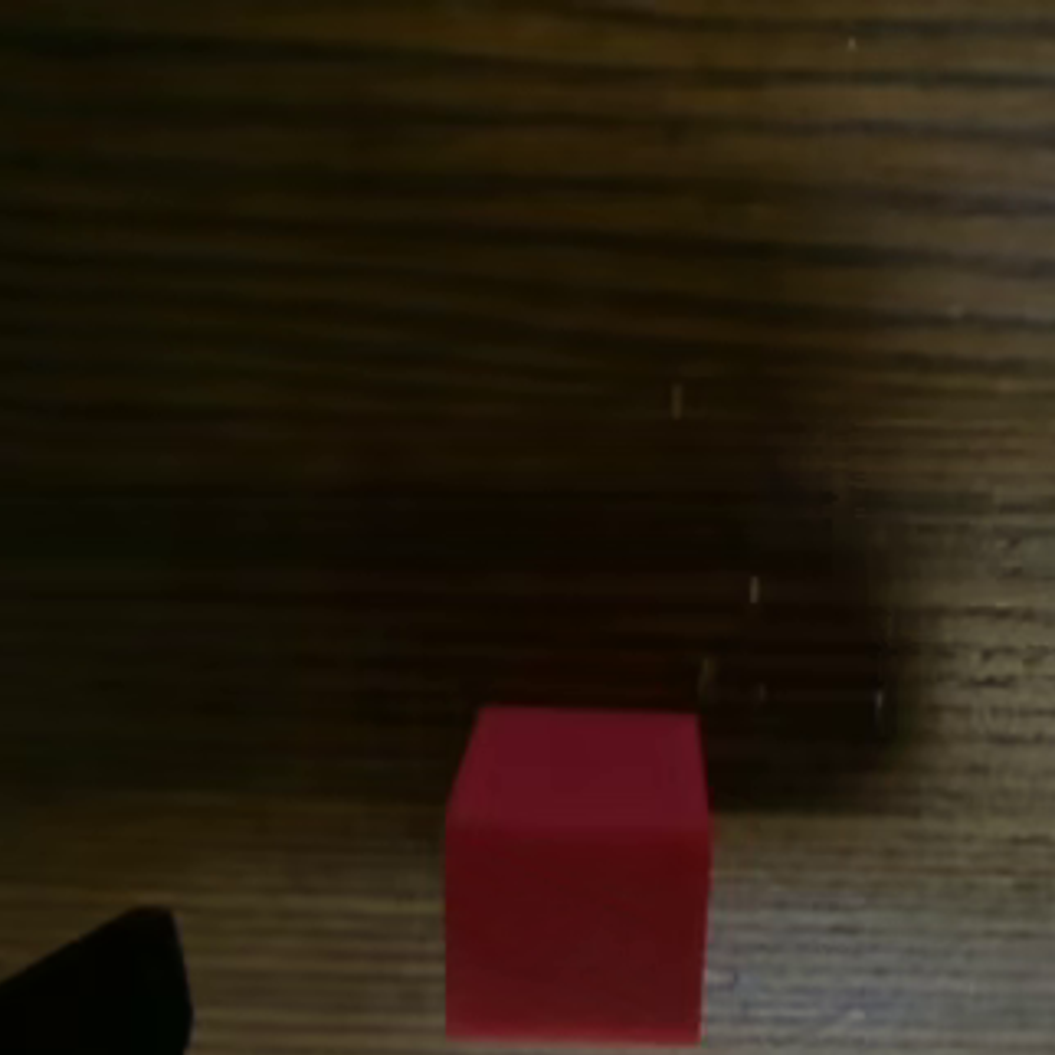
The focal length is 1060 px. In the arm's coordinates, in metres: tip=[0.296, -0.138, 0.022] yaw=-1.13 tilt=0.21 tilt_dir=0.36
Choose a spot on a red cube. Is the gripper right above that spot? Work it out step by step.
Red cube: pixel (578, 830)
Going straight down, the gripper lands at: (636, 976)
Error right in the picture ≈ -0.005 m
Error up in the picture ≈ 0.012 m
Picture right, in the arm's axes = (cos(yaw), sin(yaw)) = (cos(-1.13), sin(-1.13)) = (0.427, -0.904)
Picture up, in the arm's axes = (-sin(yaw), cos(yaw)) = (0.904, 0.427)
Move = error right · picture right + error up · picture up = -0.005 · (0.427, -0.904) + 0.012 · (0.904, 0.427) = (0.009, 0.010) m
New position = tip + move = (0.296, -0.138) + (0.009, 0.010) = (0.305, -0.128) m
Length of the move = √(0.009² + 0.010²) = 0.013 m
Lined up (within 0.02 m)? 0.013 < 0.02, so yes
